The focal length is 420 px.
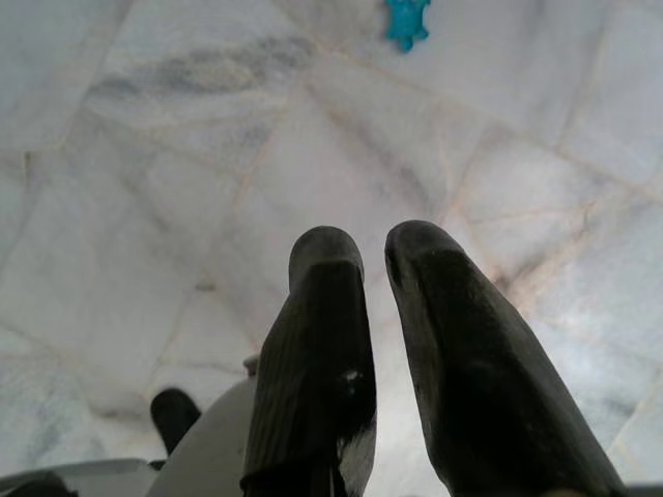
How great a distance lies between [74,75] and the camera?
688 millimetres

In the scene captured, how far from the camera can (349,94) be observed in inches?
25.47

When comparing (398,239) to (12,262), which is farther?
(12,262)

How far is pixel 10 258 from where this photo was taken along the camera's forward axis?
67.9 cm

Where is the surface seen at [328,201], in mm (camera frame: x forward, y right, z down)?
(644, -5, -68)

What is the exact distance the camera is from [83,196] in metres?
0.674

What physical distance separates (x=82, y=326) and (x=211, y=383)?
23.0 centimetres

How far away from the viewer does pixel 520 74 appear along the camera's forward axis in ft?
2.077

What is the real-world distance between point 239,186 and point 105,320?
0.301 m

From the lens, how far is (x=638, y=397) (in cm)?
61.3

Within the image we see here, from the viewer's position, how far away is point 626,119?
623mm

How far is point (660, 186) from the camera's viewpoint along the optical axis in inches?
24.32

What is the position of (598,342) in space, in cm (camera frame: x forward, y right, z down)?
(61.8, 39.5, 14.3)

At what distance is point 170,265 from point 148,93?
28.2 cm

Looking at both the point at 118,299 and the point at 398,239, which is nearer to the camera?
the point at 398,239

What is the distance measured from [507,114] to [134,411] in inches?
28.96

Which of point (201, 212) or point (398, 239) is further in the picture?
point (201, 212)

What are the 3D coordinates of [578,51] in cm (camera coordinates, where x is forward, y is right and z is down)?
(63.0, 37.4, -29.7)

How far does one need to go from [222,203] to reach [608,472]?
2.089 ft

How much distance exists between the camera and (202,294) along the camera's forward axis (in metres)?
0.649

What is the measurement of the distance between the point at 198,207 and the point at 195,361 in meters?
0.240
